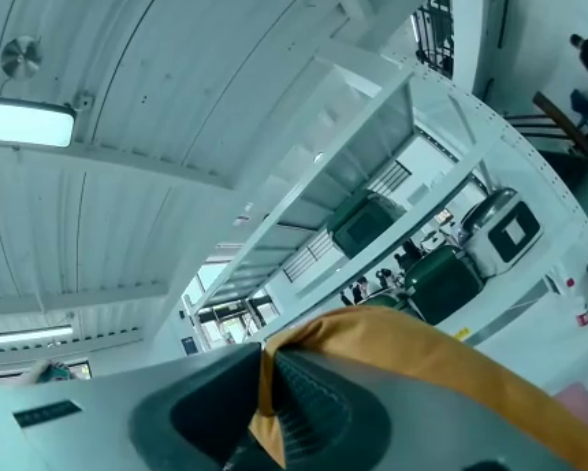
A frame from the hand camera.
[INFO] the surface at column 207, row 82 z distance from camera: 4 ft
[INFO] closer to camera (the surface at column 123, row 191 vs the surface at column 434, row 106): the surface at column 434, row 106
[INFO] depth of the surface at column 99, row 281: 6 ft
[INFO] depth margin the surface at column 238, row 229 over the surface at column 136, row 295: 13 ft
